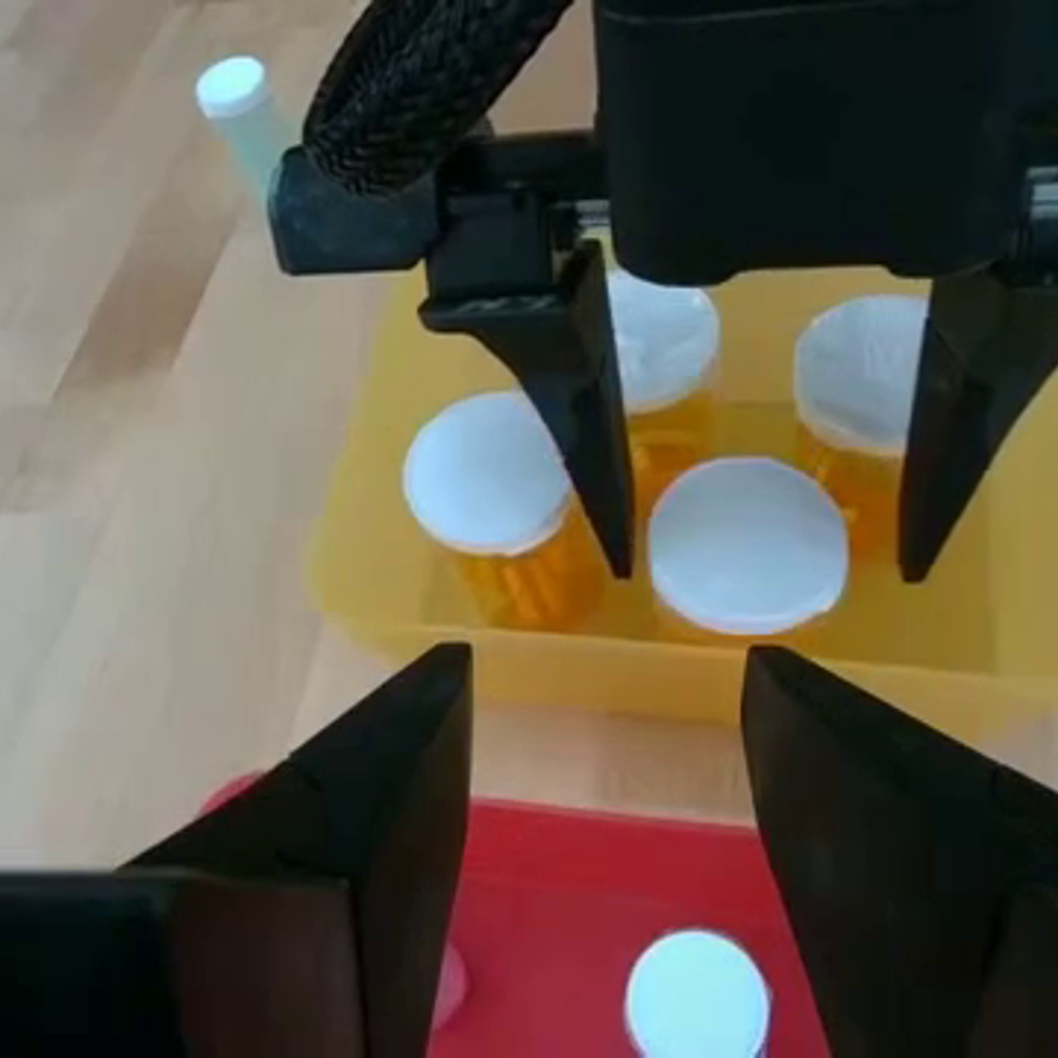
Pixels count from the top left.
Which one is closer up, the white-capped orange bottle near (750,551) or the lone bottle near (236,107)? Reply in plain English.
The closer one is the white-capped orange bottle.

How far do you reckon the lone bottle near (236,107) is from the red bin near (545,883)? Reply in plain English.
Roughly 29.6 centimeters.

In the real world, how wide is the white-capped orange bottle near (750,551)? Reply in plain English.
4.4 centimeters wide.

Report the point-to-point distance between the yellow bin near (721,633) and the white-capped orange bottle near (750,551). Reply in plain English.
Estimated: 2.0 centimeters.

